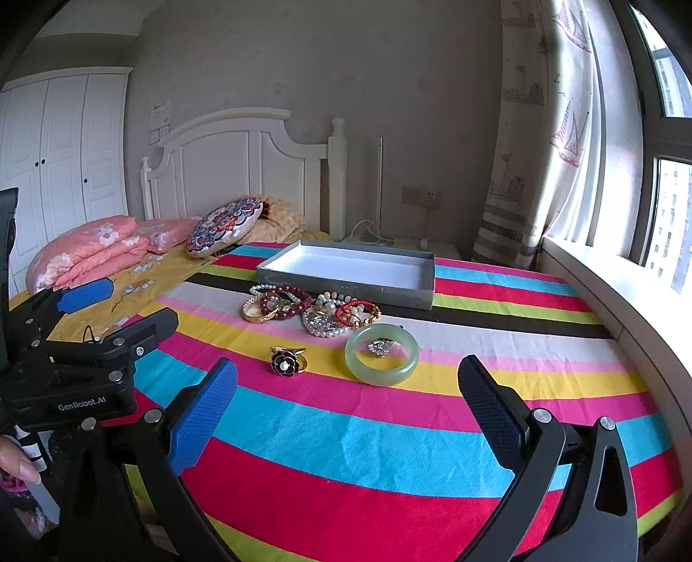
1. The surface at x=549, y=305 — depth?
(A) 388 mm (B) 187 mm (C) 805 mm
A
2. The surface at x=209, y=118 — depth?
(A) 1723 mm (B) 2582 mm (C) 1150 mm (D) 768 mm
C
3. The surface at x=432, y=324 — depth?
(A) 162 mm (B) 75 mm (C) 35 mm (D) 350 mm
D
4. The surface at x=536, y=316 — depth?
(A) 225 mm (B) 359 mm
B
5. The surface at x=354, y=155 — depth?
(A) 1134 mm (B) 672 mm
A
